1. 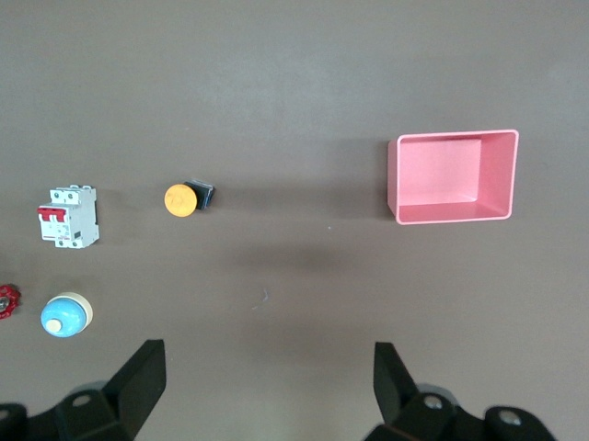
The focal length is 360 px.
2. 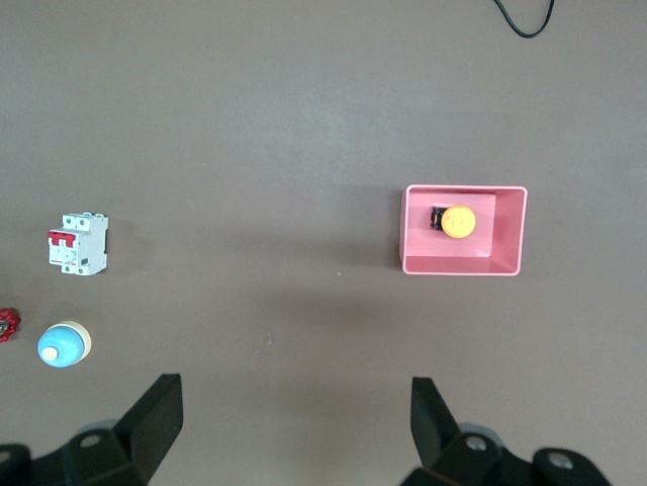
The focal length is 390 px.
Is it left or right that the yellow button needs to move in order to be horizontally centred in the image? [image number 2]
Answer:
Left
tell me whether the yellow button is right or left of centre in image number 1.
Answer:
Left
